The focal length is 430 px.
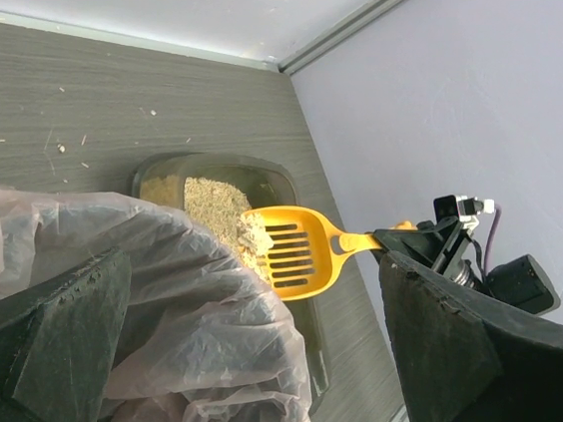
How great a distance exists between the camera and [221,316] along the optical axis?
0.266m

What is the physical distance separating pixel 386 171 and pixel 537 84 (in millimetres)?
285

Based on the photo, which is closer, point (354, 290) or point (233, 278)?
point (233, 278)

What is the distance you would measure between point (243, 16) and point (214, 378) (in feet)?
1.970

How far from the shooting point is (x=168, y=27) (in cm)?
64.4

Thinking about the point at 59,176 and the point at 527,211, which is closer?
the point at 59,176

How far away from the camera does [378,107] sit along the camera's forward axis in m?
0.850

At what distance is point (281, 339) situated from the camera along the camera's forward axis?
26.7 cm

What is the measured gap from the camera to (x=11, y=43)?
1.536 feet

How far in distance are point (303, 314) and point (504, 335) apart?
560mm

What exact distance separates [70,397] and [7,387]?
2.9 centimetres

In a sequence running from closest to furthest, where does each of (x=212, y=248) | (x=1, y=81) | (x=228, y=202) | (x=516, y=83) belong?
(x=212, y=248)
(x=1, y=81)
(x=228, y=202)
(x=516, y=83)

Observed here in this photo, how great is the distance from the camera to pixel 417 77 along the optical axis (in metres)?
0.800

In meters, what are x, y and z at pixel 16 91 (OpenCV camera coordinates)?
(-0.292, -0.132, 0.455)

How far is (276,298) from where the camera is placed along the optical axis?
0.278 m

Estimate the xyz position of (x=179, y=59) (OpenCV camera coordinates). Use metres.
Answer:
(-0.164, -0.242, 0.675)

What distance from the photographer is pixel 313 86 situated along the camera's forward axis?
0.921m

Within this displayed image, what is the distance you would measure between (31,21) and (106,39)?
0.326 feet

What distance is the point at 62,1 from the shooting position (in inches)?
19.98

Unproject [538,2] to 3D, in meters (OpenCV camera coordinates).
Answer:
(0.402, -0.327, 0.682)

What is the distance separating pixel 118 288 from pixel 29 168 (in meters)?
0.382

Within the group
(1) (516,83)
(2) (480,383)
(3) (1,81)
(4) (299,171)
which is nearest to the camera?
(2) (480,383)
